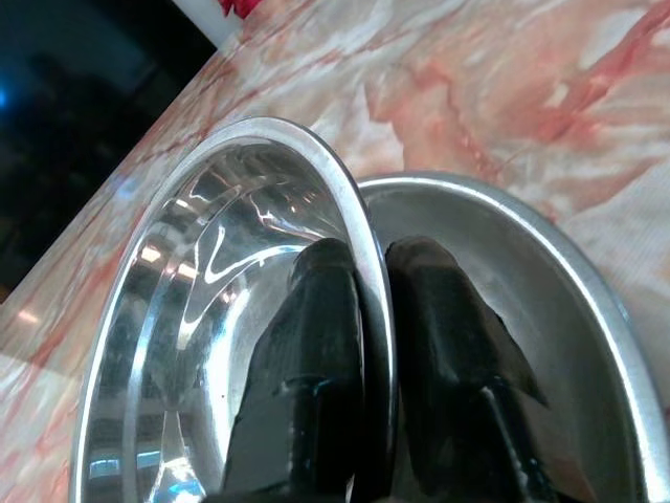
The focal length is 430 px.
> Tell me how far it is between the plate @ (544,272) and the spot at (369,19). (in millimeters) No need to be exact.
342mm
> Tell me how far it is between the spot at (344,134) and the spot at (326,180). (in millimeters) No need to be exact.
202mm
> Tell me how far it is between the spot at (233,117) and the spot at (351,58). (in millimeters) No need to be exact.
172mm
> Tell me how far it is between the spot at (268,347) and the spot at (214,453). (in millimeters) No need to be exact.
114mm
